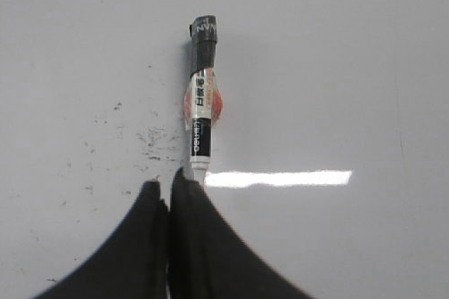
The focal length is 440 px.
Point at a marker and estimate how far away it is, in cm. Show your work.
Position in the image: (203, 103)
Endpoints: (185, 100), (221, 100)
Size in the image = 221 - 185 = 36 px
Actual size ≈ 2.8 cm
Distance = focal length * actual size / size in the image = 440 * 2.8 / 36 = 34.2 cm
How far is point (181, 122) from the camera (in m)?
0.35
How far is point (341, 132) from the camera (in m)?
0.34
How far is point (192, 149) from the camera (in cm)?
31.8
